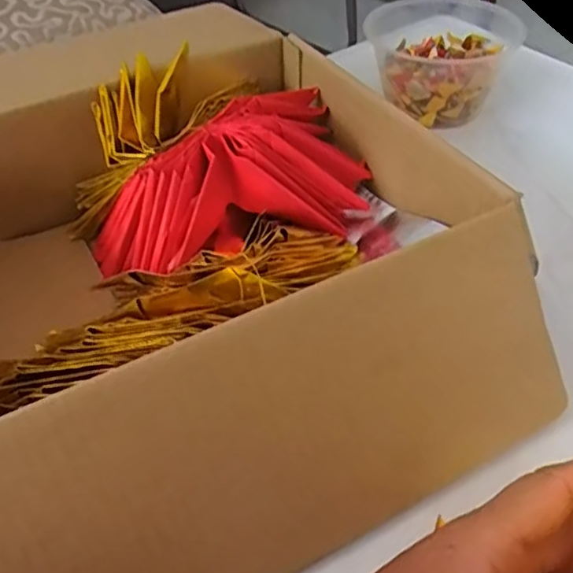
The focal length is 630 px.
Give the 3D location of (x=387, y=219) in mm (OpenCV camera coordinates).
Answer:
(72, -48, 449)

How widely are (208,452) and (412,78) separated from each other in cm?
41.8

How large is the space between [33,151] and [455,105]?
36.6cm

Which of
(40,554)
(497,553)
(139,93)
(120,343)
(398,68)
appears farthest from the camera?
(398,68)

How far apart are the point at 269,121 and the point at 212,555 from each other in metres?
0.269

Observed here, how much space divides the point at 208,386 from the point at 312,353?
0.054m

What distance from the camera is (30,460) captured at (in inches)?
10.03

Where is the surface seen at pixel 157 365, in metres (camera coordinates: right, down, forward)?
(-0.057, 0.035, 0.277)

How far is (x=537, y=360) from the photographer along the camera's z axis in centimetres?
36.1

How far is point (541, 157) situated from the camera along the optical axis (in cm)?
55.3

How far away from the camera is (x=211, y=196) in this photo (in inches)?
16.71

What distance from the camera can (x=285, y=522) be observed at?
0.317m

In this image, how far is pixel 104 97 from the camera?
45.1 cm

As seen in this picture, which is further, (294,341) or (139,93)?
(139,93)

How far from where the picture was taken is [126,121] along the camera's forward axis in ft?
1.491

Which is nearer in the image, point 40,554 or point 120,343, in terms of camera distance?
point 40,554

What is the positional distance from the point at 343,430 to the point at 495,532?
0.117m

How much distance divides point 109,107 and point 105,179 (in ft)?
0.170

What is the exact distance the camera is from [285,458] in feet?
1.032

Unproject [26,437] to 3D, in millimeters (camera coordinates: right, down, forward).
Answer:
(-105, 61, 253)

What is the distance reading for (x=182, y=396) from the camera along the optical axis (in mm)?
284

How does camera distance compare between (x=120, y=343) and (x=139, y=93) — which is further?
(x=139, y=93)

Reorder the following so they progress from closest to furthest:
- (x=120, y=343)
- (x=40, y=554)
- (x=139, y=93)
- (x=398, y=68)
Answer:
1. (x=40, y=554)
2. (x=120, y=343)
3. (x=139, y=93)
4. (x=398, y=68)
